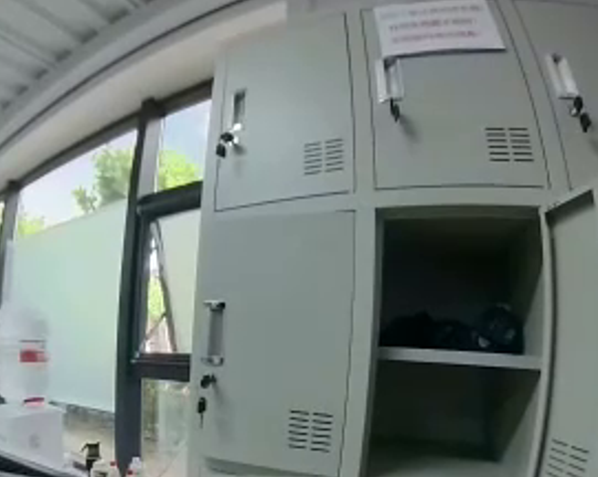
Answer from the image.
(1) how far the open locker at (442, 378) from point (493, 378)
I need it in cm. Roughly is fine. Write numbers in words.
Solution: twelve centimetres
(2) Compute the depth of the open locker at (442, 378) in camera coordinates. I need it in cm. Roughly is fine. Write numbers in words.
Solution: seventy-five centimetres
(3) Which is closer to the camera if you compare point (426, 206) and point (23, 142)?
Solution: point (426, 206)
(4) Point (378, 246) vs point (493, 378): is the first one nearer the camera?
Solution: yes
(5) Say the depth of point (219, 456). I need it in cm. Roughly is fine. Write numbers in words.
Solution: forty-five centimetres
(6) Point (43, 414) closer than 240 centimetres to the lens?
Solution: yes
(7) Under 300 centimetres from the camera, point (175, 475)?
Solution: yes
